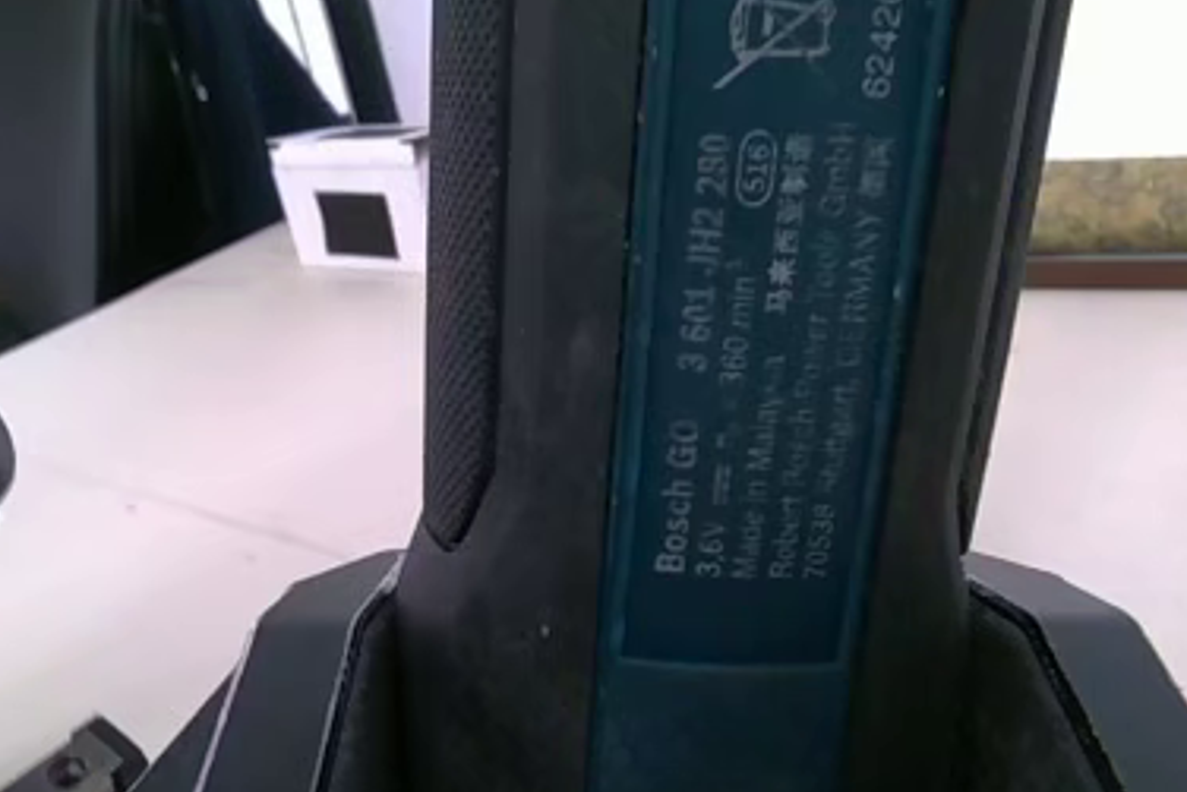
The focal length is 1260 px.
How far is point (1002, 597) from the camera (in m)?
0.076
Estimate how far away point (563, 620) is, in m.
0.069
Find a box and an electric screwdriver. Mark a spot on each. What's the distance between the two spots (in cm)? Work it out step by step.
Box: at (339, 200), depth: about 83.3 cm
Electric screwdriver: at (746, 33), depth: about 5.9 cm
Difference in the image plane: about 25.5 cm
Depth difference = 83.3 - 5.9 = 77.4 cm
Straight-line distance = sqrt(difference in the image plane^2 + depth difference^2) = sqrt(25.5^2 + 77.4^2) = 81.5 cm
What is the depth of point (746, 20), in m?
0.059
